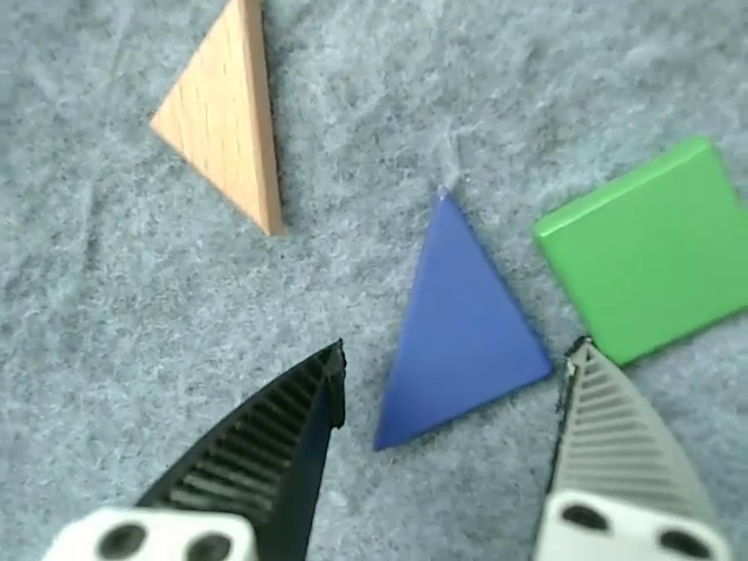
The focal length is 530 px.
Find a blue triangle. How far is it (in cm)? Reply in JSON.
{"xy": [462, 339], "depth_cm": 11.7}
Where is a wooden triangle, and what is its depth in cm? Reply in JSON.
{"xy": [228, 123], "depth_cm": 10.5}
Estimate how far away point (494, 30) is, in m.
0.10
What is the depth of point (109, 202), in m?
0.12
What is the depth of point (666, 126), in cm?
10.3
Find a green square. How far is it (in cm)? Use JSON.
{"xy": [649, 263], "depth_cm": 10.3}
